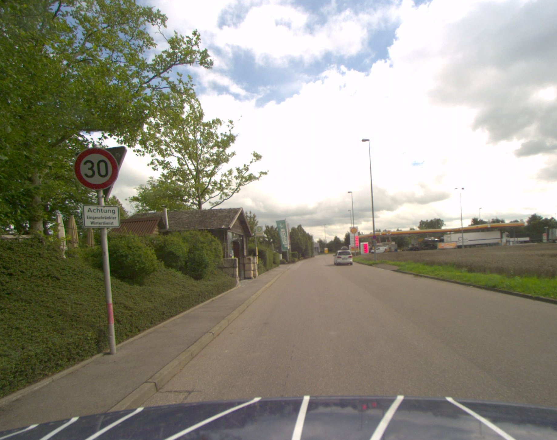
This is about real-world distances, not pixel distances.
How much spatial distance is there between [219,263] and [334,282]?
6.58 metres

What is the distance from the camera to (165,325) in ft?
19.6

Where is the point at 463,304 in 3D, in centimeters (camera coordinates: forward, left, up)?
(715, -529, -237)

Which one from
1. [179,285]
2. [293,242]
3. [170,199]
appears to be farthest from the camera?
[293,242]

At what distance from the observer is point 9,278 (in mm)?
4457

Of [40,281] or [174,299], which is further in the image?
[174,299]

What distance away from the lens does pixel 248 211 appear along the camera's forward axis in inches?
1564

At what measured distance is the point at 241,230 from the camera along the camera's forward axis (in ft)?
50.9

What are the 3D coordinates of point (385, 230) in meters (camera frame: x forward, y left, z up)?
(72.17, -28.99, -2.84)

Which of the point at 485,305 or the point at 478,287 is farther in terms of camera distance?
the point at 478,287

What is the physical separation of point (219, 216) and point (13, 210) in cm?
894

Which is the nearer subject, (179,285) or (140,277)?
(140,277)

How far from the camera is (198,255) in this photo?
9.08 m

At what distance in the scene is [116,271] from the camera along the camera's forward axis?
20.4ft

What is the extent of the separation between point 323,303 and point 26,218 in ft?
23.3

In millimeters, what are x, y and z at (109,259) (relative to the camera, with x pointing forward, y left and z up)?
(6030, 3418, -842)

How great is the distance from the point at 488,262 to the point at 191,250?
13.1m

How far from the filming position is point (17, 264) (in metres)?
4.82

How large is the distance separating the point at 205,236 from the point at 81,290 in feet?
16.7

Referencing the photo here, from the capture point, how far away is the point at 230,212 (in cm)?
1448

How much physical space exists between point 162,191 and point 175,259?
38.2ft

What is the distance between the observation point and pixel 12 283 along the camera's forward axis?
4.45m

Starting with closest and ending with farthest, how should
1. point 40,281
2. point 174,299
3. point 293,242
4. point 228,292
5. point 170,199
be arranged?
point 40,281, point 174,299, point 228,292, point 170,199, point 293,242
